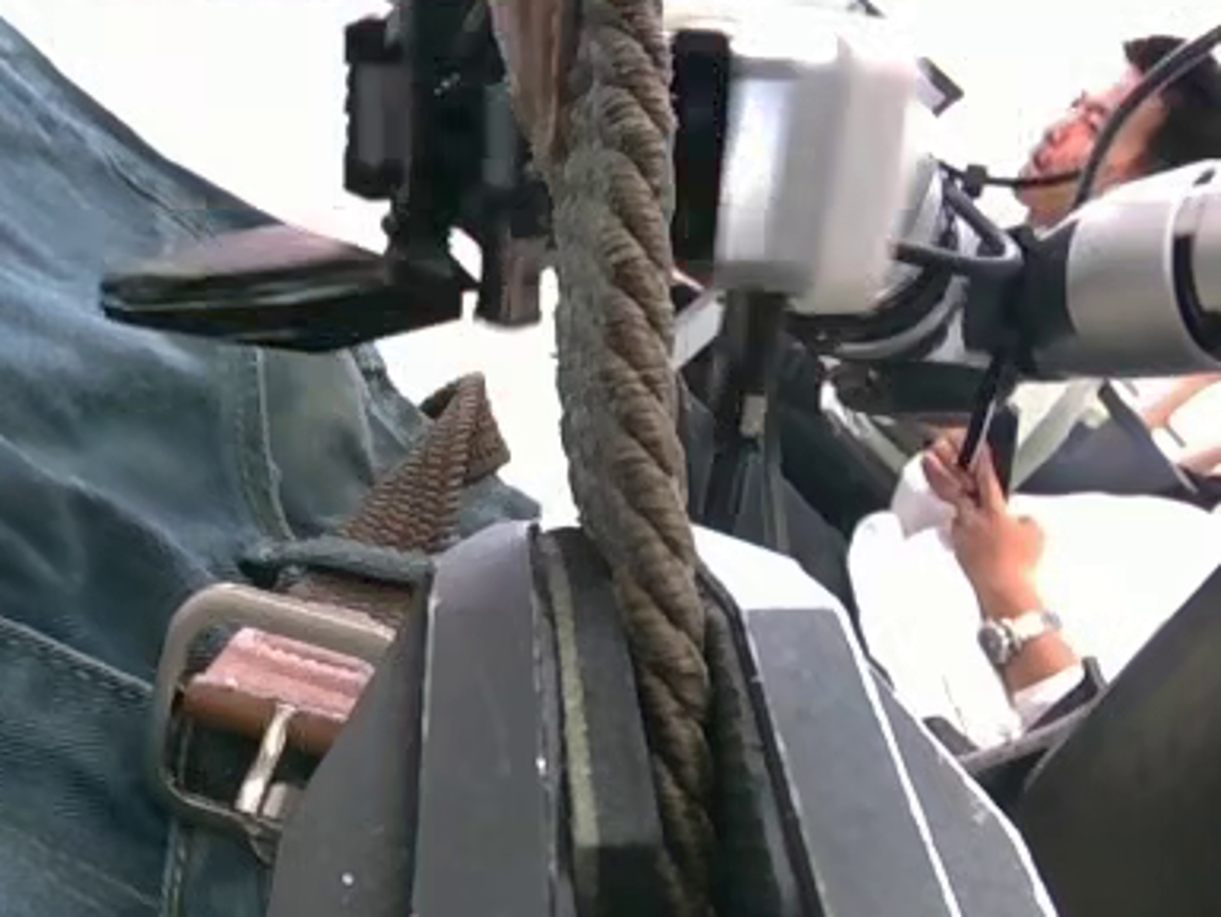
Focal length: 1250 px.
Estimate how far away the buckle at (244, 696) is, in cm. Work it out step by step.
Real span ≈ 4.3 cm
Opposite edges: (184, 809), (297, 599)
Span in pixels = √((297 − 184)² + (809 − 599)²) = 238 px
Distance = focal length × real span / span in pixels = 1250 × 4.3 / 238 = 22.6 cm
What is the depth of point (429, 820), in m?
0.060
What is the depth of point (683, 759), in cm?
6.7
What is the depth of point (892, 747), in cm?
6.5
